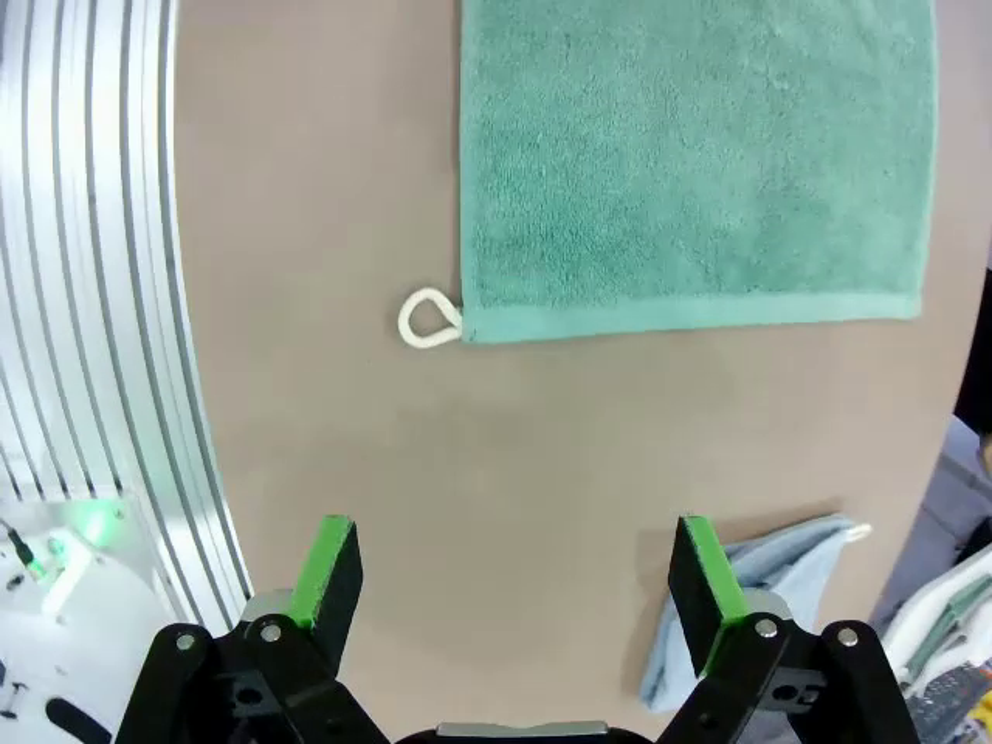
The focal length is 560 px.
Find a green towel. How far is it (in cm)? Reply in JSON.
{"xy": [690, 163], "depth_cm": 25.8}
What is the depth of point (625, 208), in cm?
25.9
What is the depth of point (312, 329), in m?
0.248
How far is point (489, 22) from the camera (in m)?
0.212
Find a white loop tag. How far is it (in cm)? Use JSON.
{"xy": [425, 295], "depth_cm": 25.4}
